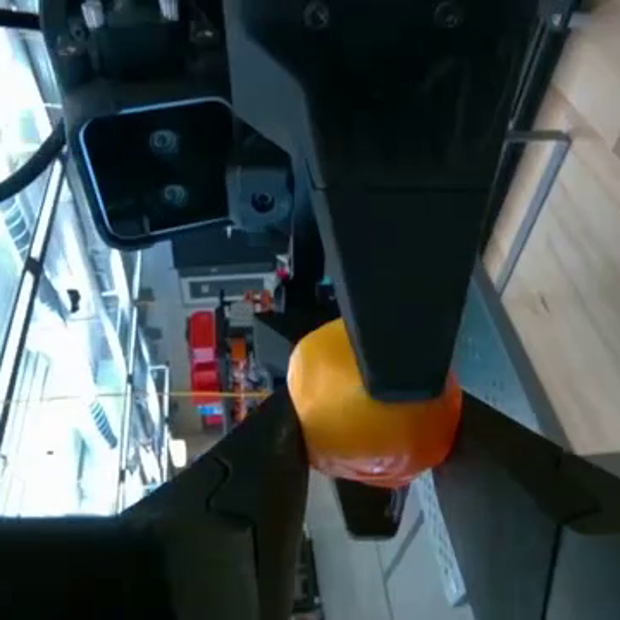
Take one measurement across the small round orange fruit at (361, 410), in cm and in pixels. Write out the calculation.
Physical span ~ 2.8 cm
Edge pixels: (288, 373), (446, 454)
Span in the image = sqrt((446 - 288)**2 + (454 - 373)**2) = 178 px
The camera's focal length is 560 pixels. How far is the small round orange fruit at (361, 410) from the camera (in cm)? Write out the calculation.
Distance from the camera = focal length * physical span / span in the image = 560 * 2.8 / 178 = 8.8 cm
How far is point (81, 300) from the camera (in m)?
4.242
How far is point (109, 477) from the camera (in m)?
4.334
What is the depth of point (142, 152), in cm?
16.1
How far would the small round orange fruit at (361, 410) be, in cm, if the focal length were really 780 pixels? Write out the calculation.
Distance from the camera = focal length * physical span / span in the image = 780 * 2.8 / 178 = 12.3 cm
